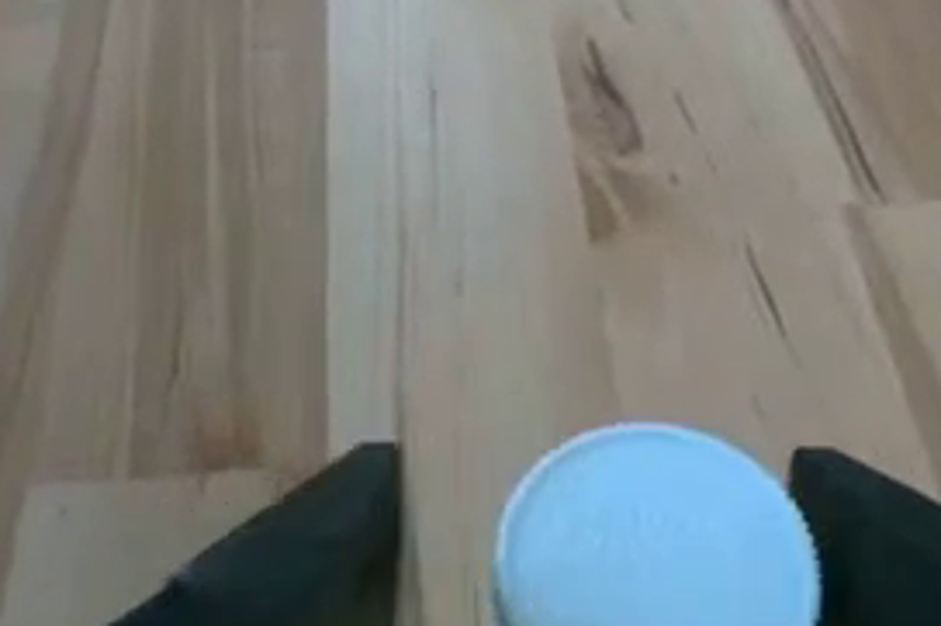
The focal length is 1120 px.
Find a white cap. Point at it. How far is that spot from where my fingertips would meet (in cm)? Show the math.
Where the fingertips would meet: at (617, 504), depth ≈ 11.0 cm
White cap: at (655, 575), depth ≈ 9.0 cm
Ahead = object depth − fingertip depth = 9.0 − 11.0 = -2.0 cm
Right of the fingertips ≈ 0.1 cm
Down from the fingertips ≈ 0.2 cm
Straight-line distance = √(ahead² + right² + down²) = √((-2.0)² + 0.1² + 0.2²) = 2.0 cm
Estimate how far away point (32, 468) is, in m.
0.165
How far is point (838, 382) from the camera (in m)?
0.174
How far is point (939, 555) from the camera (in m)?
0.081
